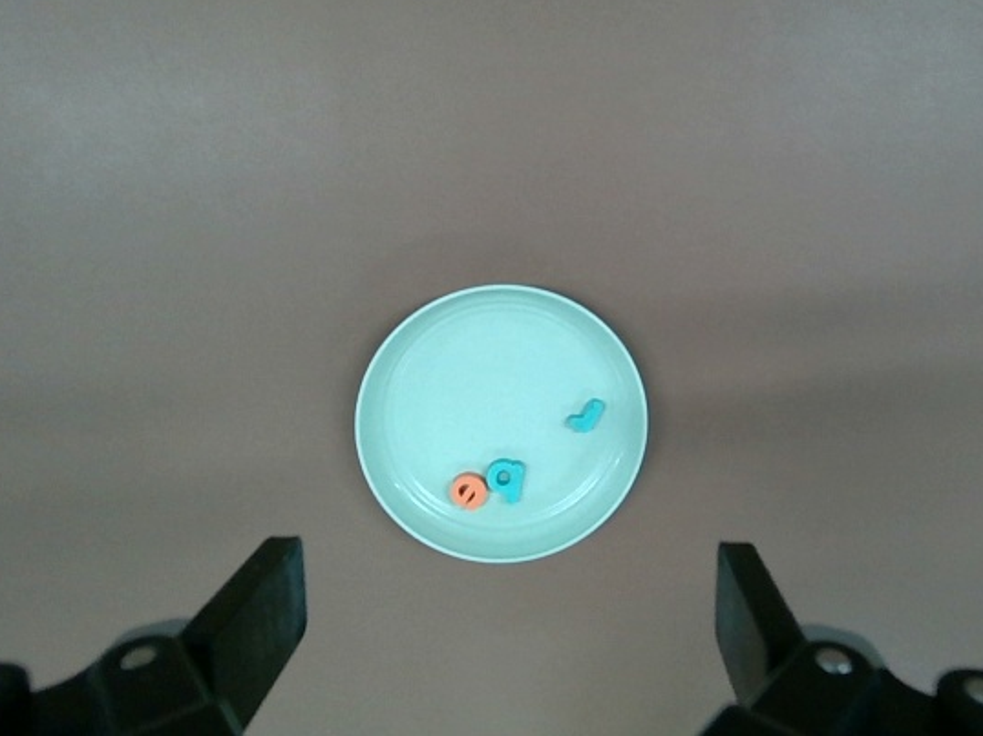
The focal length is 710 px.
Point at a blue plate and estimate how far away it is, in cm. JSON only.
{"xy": [499, 371], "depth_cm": 49.9}
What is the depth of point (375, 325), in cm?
48.9
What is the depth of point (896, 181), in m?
0.502
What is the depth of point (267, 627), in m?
0.131
